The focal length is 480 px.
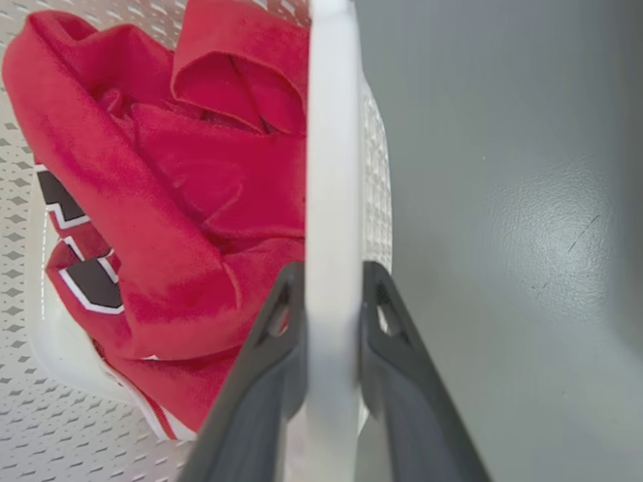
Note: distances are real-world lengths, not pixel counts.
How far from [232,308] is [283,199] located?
40 millimetres

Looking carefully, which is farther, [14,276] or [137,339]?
[14,276]

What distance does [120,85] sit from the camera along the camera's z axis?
6.61 inches

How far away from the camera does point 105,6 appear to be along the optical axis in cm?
19.0

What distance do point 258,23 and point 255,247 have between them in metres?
0.07

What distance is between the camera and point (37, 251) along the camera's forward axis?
0.974ft

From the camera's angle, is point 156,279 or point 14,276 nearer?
point 156,279

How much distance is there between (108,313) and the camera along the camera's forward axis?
0.18 meters

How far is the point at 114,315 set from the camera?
0.585 feet

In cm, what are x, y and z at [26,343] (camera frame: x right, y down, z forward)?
(-18.1, 6.3, 28.5)

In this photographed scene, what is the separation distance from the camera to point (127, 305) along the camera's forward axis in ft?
0.52

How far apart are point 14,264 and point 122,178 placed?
0.19 metres

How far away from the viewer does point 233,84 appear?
15.8 cm

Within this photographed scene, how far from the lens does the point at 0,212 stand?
0.912 feet

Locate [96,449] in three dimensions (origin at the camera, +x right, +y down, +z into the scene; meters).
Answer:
(-0.108, 0.101, 0.225)

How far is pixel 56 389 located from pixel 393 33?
28.9 cm

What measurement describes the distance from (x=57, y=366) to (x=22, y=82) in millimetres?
195

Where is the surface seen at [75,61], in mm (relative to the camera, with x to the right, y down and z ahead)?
(-83, -61, 157)

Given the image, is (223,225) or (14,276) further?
(14,276)

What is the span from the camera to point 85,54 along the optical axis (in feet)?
0.52

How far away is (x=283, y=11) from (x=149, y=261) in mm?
98
